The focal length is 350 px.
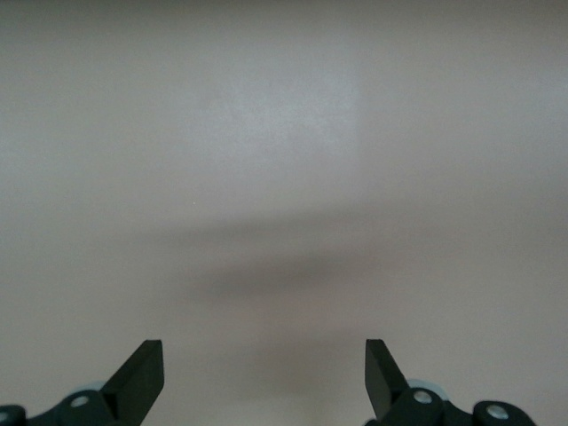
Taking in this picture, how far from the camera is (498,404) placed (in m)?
0.10

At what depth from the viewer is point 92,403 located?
10.3 cm

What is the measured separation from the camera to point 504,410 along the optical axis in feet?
0.31

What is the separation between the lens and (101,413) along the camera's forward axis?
97 millimetres

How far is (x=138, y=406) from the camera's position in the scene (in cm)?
12.8
